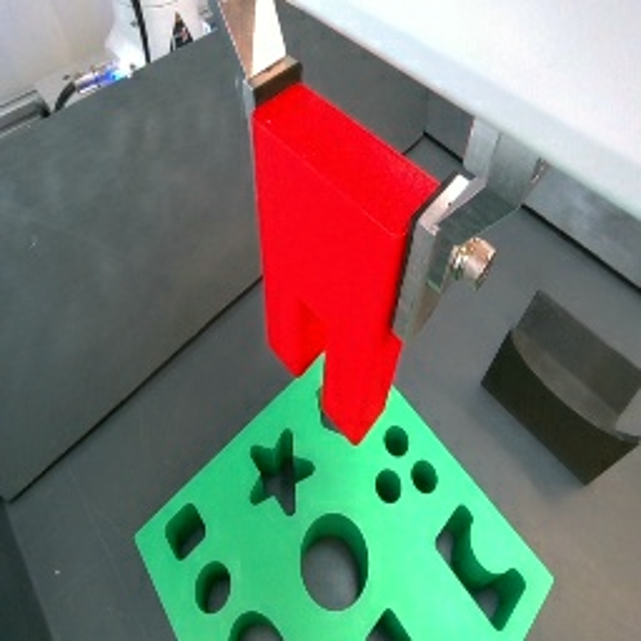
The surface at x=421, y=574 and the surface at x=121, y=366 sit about 12 in from each other.
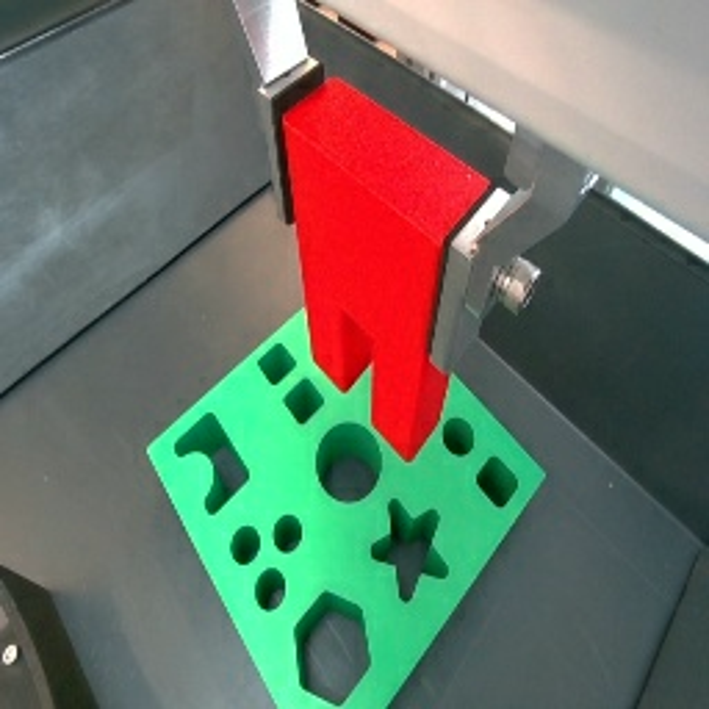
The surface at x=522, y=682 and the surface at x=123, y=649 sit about 12 in from each other.
